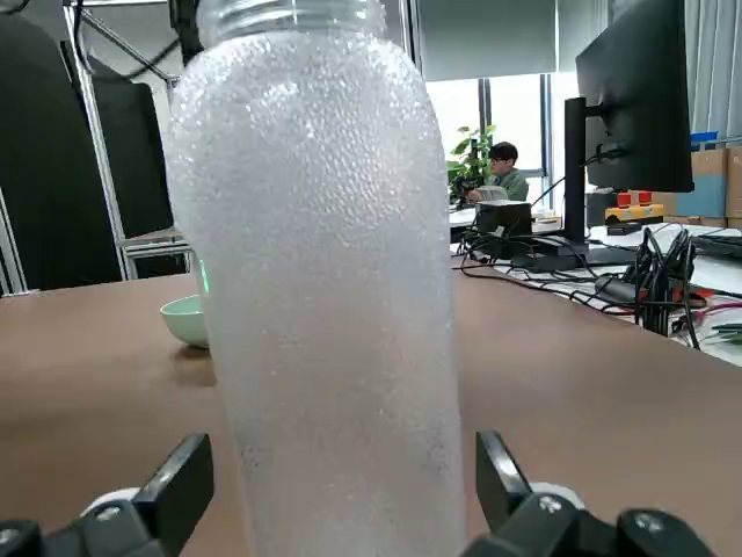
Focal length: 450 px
Q1. Distance from the end of the fingers to the bottle at column 326, row 291, please.
A1. It's 6.2 centimetres.

